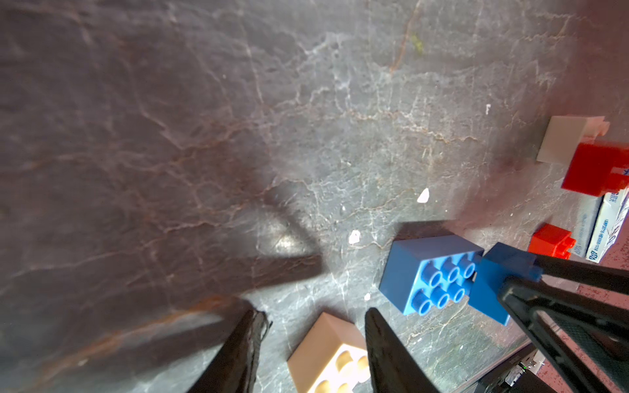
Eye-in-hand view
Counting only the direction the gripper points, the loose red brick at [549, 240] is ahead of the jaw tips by 4.6 in.
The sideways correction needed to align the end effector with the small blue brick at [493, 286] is 4.0 in to the right.
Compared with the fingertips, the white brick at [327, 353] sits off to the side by 0.3 in to the right.
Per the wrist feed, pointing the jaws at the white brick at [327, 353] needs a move down.
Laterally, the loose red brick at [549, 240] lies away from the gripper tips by 9.4 in to the right.
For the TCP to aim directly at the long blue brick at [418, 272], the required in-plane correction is 2.1 in to the right and 0.2 in up.
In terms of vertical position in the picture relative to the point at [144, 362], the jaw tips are further up.
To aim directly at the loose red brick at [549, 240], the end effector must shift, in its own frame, down.
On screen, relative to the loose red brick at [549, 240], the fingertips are lower.
